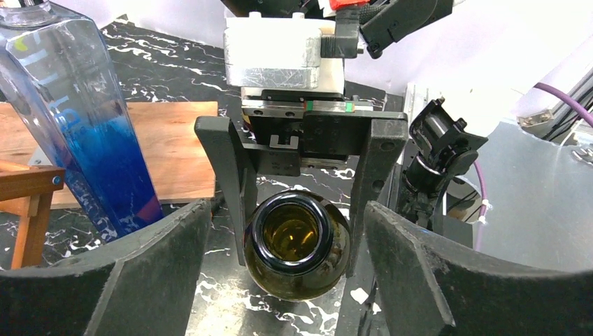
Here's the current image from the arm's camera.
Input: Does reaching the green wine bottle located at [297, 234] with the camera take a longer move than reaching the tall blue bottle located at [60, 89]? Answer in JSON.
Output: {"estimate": "no"}
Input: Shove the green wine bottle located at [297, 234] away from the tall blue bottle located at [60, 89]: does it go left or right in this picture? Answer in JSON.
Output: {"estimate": "right"}
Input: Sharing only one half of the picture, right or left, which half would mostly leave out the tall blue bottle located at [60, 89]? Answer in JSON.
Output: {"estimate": "right"}
